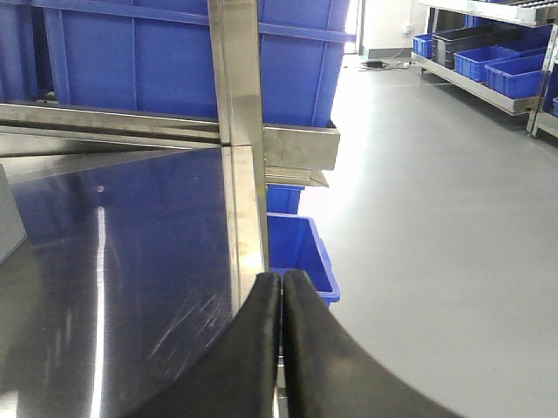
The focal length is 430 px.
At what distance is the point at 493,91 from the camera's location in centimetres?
303.3

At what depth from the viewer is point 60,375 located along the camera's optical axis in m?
0.274

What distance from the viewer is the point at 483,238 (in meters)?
1.792

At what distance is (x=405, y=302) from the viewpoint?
1.453 metres

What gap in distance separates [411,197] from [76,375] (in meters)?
2.014

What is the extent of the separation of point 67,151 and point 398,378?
2.150 ft

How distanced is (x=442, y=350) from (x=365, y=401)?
1.362 m

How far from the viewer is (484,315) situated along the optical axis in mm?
1394

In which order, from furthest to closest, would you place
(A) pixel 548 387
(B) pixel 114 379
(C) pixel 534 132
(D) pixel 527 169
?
(C) pixel 534 132 > (D) pixel 527 169 > (A) pixel 548 387 > (B) pixel 114 379

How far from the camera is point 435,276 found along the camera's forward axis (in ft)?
5.159

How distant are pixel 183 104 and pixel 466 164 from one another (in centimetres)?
215.0

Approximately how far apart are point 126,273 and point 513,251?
5.606 feet

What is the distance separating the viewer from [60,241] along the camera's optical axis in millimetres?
411

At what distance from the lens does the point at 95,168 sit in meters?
0.570

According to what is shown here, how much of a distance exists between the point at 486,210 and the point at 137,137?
1.789 m

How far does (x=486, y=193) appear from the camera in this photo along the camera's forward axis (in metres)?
2.153

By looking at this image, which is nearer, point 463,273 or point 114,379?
point 114,379

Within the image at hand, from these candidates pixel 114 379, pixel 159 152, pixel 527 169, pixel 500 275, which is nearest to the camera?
pixel 114 379

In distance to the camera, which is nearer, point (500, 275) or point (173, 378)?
point (173, 378)

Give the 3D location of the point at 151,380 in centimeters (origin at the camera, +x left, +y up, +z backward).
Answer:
(7.9, -11.6, -27.1)

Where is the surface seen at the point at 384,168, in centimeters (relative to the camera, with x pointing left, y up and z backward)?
(-59.5, 14.9, -244.1)

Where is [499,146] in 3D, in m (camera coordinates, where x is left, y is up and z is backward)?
(-1.365, 0.299, -2.698)

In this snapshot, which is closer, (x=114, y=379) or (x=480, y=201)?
(x=114, y=379)
